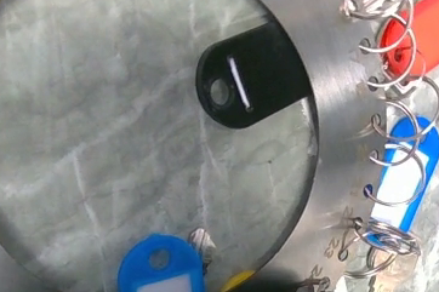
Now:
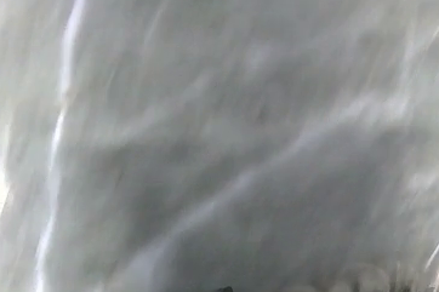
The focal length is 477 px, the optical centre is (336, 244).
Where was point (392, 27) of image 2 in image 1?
out of view
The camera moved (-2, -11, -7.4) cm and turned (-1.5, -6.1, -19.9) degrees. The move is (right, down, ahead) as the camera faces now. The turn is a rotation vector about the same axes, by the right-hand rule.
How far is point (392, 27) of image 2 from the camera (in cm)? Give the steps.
Match in image 1: out of view, so can't triangulate
Depth by eye ≈ 13.6 cm
